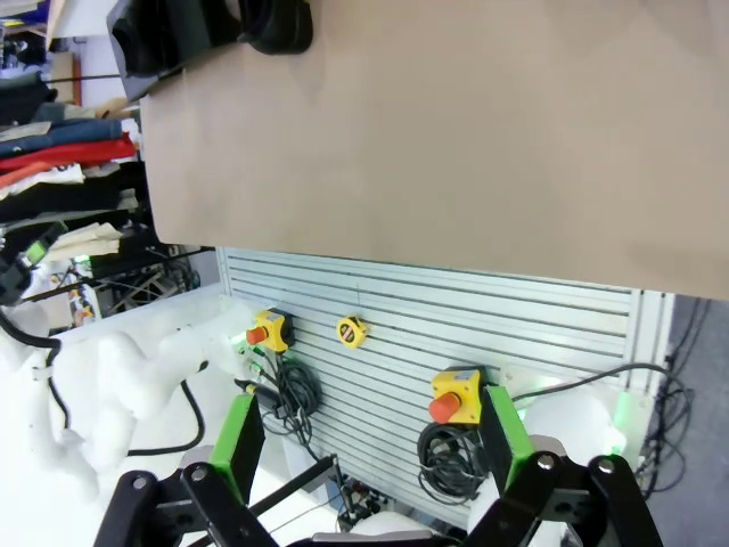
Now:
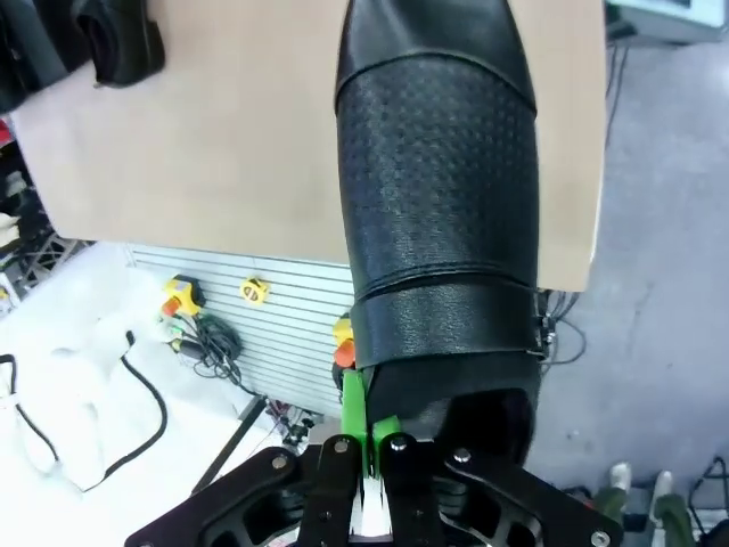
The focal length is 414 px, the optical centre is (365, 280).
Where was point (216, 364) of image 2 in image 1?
[288, 416]
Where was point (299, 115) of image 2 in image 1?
[445, 89]
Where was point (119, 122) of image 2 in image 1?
[251, 108]
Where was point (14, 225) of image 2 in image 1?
[116, 239]
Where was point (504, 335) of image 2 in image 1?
moved
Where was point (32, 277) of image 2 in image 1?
[122, 309]
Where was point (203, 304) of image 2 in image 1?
[291, 345]
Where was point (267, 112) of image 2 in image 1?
[411, 87]
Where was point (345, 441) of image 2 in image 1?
on the gripper
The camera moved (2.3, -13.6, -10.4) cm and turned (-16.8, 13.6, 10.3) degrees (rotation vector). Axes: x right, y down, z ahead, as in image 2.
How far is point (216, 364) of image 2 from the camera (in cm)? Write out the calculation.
In image 1: (288, 416)
Lens distortion: too large to triangulate
Depth ≈ 110.5 cm
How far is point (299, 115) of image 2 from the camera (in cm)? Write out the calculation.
In image 1: (445, 89)
Lens distortion: too large to triangulate
Depth ≈ 44.2 cm
